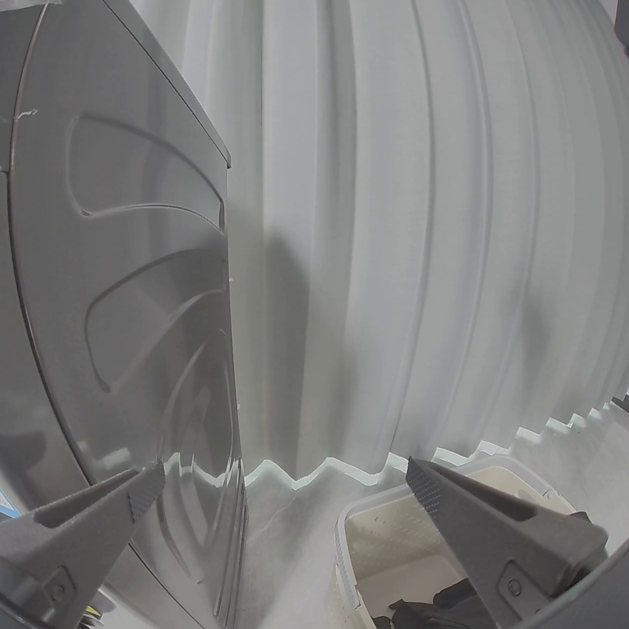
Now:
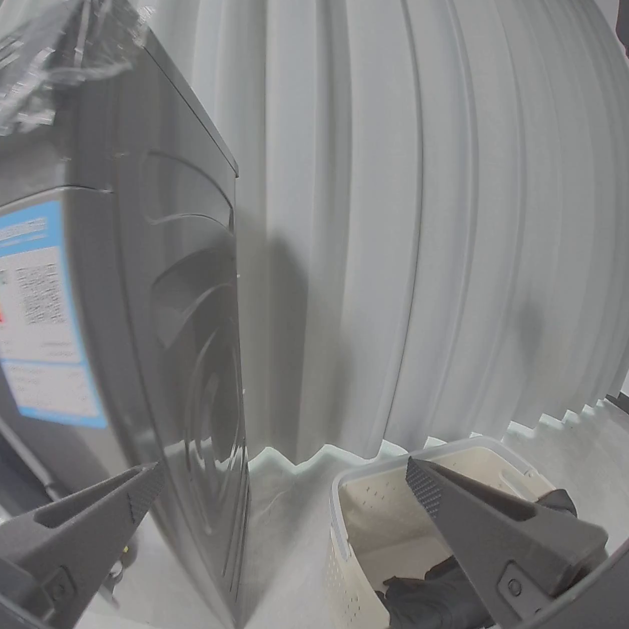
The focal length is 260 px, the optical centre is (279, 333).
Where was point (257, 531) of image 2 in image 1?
[256, 552]
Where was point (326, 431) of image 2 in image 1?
[329, 442]
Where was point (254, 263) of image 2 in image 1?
[250, 265]
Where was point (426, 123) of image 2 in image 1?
[434, 114]
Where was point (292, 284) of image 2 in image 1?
[292, 288]
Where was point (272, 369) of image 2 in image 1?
[271, 379]
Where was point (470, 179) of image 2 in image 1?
[483, 174]
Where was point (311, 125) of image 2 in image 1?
[312, 113]
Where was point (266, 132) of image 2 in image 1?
[263, 123]
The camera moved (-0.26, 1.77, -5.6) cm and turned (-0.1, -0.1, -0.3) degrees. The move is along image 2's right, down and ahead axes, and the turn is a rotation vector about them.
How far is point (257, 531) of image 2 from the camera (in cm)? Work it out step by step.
Match in image 1: (256, 552)
Lens distortion: too large to triangulate
Estimated depth ~ 58.2 cm
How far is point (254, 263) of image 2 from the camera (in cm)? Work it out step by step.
Match in image 1: (250, 265)
Lens distortion: small
Corrected for the turn = (250, 265) rotated by (0.1, 0.1, 0.3) degrees = (251, 264)
Parallax in x = 251 - 254 = -3 px, too small to triangulate
Estimated depth ~ 62.7 cm
